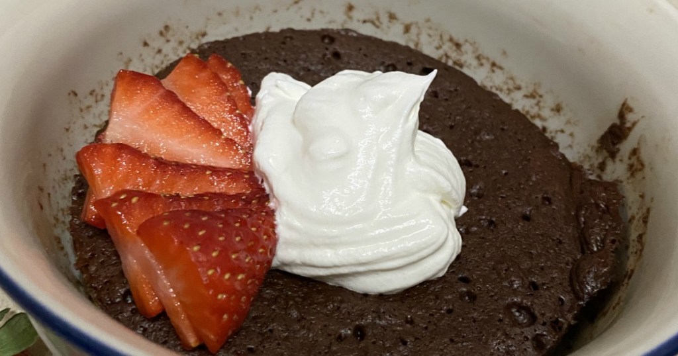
<question>Say whether the sliced strawberry at pixel (149, 176) sits closer to the lens than the spot at pixel (635, 92) does. Answer yes or no.</question>
<answer>Yes</answer>
<question>Tell me if the whipped cream swirl at pixel (358, 180) is nearer to the camera than 20 centimeters. Answer yes or no.</question>
<answer>Yes</answer>
<question>Is it the spot at pixel (249, 277) or the spot at pixel (277, 20) that's closer to the camera?</question>
<answer>The spot at pixel (249, 277)</answer>
<question>How much distance separates the camera from the spot at pixel (185, 229)?</question>
<answer>About 14.0 centimeters</answer>
